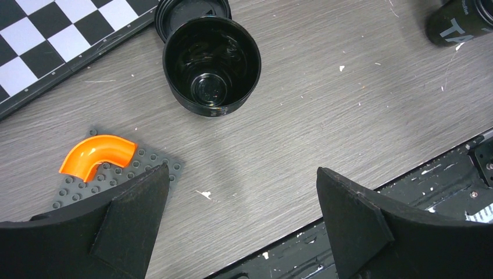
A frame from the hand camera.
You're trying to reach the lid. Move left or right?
left
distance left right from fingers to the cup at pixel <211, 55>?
1.5 inches to the left
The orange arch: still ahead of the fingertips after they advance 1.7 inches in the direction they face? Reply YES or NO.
YES
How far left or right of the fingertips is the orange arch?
6.6 inches to the left
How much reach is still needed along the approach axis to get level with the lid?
9.6 inches
